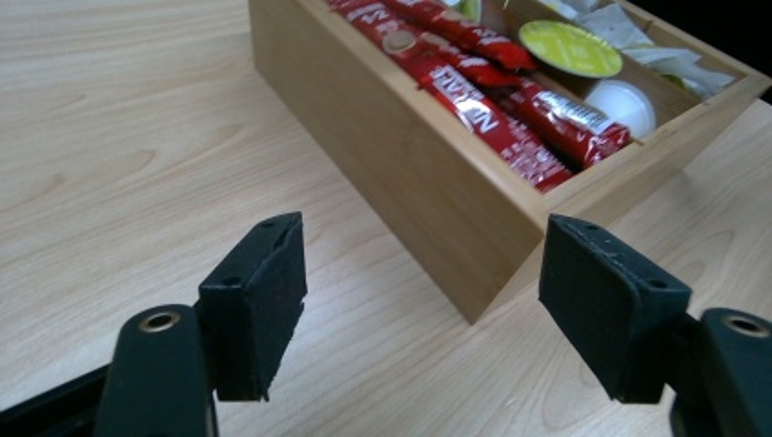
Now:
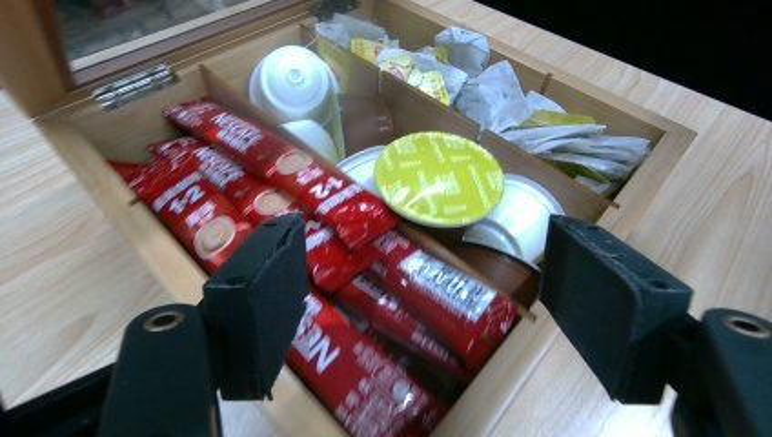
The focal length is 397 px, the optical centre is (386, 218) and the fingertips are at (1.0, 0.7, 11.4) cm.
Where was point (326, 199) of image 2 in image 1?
[485, 38]
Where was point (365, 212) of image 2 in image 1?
[516, 51]
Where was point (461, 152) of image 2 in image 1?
[588, 38]
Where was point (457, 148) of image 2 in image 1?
[585, 36]
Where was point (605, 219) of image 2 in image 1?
[694, 110]
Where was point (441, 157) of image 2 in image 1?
[573, 37]
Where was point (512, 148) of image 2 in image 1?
[621, 55]
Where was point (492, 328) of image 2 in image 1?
[609, 142]
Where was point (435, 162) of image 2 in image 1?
[568, 38]
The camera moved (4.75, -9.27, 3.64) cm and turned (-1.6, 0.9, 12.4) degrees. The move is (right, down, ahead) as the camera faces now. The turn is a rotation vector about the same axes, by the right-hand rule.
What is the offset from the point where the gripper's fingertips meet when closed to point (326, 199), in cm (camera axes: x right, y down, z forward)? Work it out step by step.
In image 1: (485, 38)
Lens distortion: small
Without the rotation = (485, 38) rotated by (1.6, -0.9, -12.4) degrees = (437, 8)
Disparity in y = 8 - 199 = -191 px
Pixels from centre = 8 - 218 = -210 px
Depth = (focal length · move down - pixels from centre · move ahead) / disparity = (397 · (-9.27) - (-210) · 3.64) / (-191) = (-3680.19 - (-764.4)) / (-191) = -2915.79 / (-191) = 15.3 cm
Right of the camera = (x - centre x) · depth / focal length = (326 - 386) · 15.3 / 397 = -2.3 cm
Down from the camera = (y - centre y) · depth / focal length = (199 - 218) · 15.3 / 397 = -0.7 cm
From the fingertips = (right, down, depth) - fingertips = (-2.3, -0.7, 15.3) - (1.0, 0.7, 11.4) = (-3.3, -1.4, 3.9) cm
Between the fingers? no
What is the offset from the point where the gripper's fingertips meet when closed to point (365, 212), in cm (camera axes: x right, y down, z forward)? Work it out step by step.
In image 1: (516, 51)
Lens distortion: small
Without the rotation = (516, 51) rotated by (1.6, -0.9, -12.4) degrees = (470, 15)
Disparity in y = 15 - 212 = -197 px
Pixels from centre = 15 - 218 = -203 px
Depth = (focal length · move down - pixels from centre · move ahead) / disparity = (397 · (-9.27) - (-203) · 3.64) / (-197) = (-3680.19 - (-738.92)) / (-197) = -2941.27 / (-197) = 14.9 cm
Right of the camera = (x - centre x) · depth / focal length = (365 - 386) · 14.9 / 397 = -0.8 cm
Down from the camera = (y - centre y) · depth / focal length = (212 - 218) · 14.9 / 397 = -0.2 cm
From the fingertips = (right, down, depth) - fingertips = (-0.8, -0.2, 14.9) - (1.0, 0.7, 11.4) = (-1.8, -0.9, 3.5) cm
Between the fingers? no
